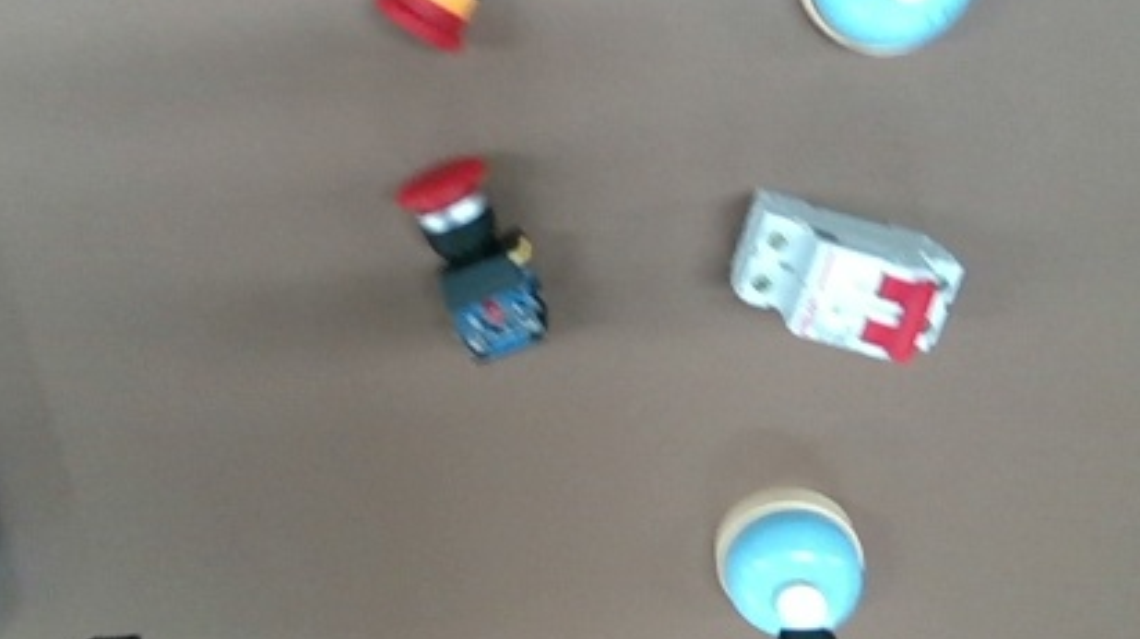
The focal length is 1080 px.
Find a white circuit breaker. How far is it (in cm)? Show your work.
Location: (867, 286)
Endpoints: (736, 249), (946, 310)
Apparent size = sqrt((946 - 736)^2 + (310 - 249)^2) = 219 px
Physical size ≈ 8.0 cm
Distance = focal length * physical size / apparent size = 1080 * 8.0 / 219 = 39.5 cm
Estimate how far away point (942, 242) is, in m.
0.44
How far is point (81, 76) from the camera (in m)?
0.44
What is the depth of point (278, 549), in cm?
50.5
